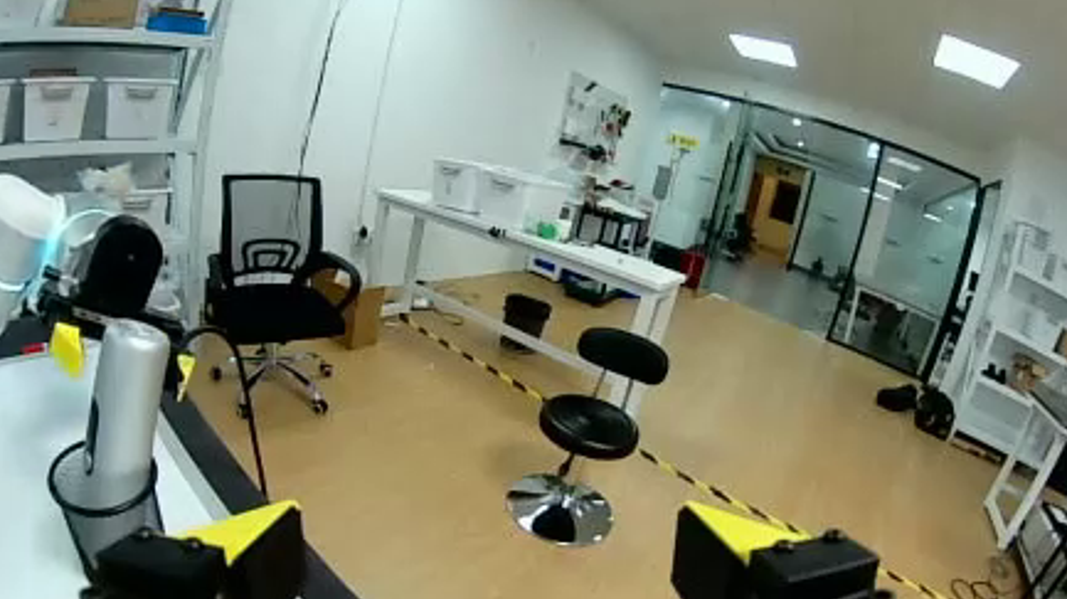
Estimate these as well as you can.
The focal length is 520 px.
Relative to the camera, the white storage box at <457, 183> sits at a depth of 92.8 inches.
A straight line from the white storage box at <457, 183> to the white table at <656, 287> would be 41.4 inches long.
